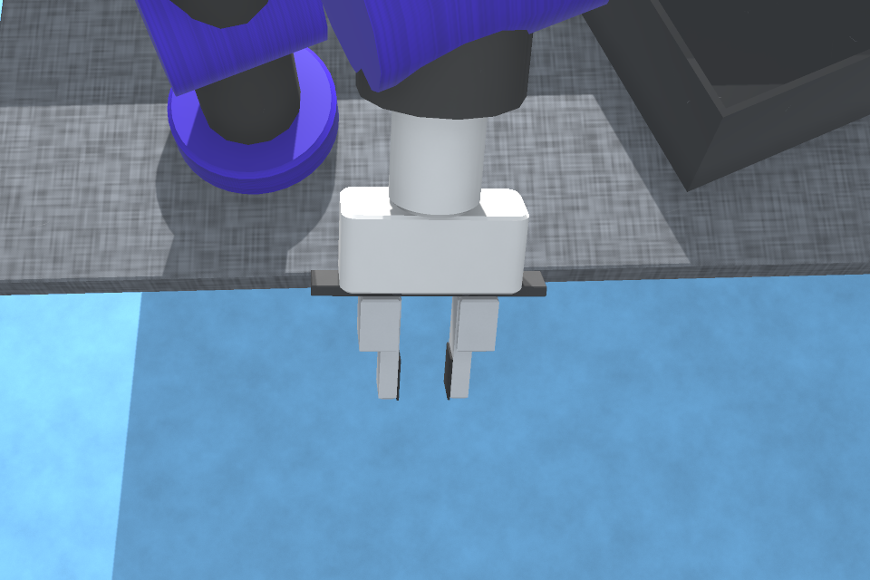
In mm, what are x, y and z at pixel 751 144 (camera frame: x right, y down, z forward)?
(246, -113, 897)

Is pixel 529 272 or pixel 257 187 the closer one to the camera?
pixel 529 272

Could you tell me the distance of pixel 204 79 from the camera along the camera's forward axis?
30.62 inches

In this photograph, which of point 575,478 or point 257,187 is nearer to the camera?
point 257,187

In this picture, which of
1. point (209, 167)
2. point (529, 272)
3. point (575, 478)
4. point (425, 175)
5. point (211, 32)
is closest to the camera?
point (425, 175)

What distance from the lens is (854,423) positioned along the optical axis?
155.0cm

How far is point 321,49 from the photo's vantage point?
977 mm

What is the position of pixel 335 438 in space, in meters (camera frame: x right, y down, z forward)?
(-0.132, 0.197, 1.536)

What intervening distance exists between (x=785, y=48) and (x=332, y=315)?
0.80 meters

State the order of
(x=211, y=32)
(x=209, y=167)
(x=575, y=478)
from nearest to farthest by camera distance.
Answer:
(x=211, y=32), (x=209, y=167), (x=575, y=478)

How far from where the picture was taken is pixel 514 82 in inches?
20.04

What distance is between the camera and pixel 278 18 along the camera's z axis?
758 mm

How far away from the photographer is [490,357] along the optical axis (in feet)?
5.18

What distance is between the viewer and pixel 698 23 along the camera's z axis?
0.99 meters

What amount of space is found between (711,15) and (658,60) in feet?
0.45

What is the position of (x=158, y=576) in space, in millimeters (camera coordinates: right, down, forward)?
(-352, 365, 1469)

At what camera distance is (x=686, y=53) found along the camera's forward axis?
83.9cm

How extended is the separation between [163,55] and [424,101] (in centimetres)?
30.8

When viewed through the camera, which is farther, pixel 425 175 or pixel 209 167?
pixel 209 167

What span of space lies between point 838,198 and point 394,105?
1.797ft

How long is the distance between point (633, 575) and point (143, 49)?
90.7cm

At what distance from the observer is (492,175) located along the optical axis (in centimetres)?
93.5

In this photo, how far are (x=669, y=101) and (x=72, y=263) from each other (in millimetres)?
482
